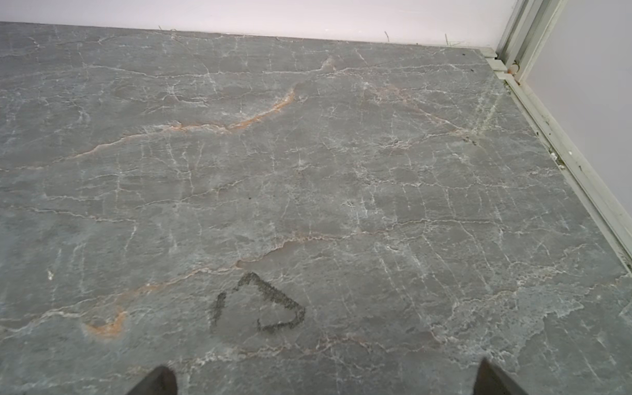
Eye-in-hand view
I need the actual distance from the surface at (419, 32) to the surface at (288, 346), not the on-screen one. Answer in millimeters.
384
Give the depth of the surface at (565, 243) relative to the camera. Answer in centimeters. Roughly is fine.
23
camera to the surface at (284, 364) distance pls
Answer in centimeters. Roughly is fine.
17
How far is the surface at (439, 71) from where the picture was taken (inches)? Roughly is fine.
14
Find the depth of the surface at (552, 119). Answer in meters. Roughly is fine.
0.39
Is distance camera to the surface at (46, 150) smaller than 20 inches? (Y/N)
Y
